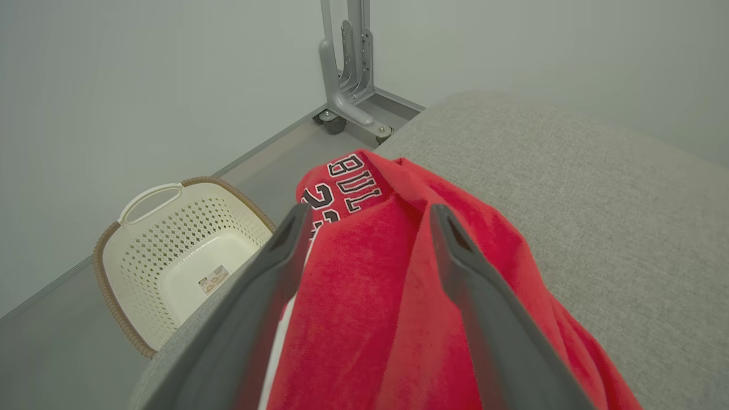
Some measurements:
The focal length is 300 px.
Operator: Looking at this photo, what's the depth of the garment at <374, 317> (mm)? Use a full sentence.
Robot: The distance between the lens and the garment at <374, 317> is 131 mm.
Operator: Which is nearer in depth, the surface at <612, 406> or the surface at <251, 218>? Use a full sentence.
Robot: Between the surface at <612, 406> and the surface at <251, 218>, the lens is nearest to the surface at <612, 406>.
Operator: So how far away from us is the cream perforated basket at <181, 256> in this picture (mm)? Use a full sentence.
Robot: The camera is separated from the cream perforated basket at <181, 256> by 597 mm.
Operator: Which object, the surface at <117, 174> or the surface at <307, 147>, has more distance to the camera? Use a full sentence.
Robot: Between the surface at <307, 147> and the surface at <117, 174>, the one that lies farther from the camera is the surface at <307, 147>.
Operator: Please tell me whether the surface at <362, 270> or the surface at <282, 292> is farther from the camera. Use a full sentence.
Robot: Out of the surface at <362, 270> and the surface at <282, 292>, the one further from the camera is the surface at <362, 270>.
